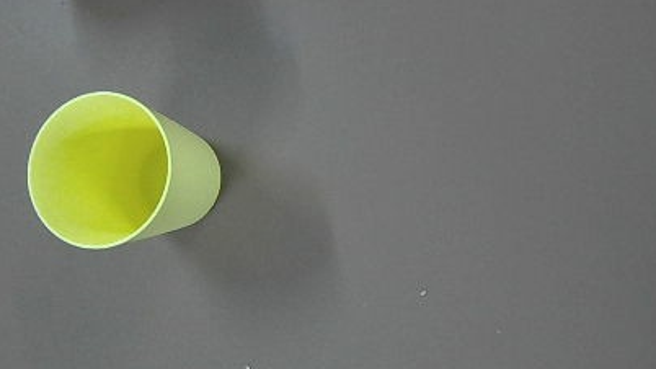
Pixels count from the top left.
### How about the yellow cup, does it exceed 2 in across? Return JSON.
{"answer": true}

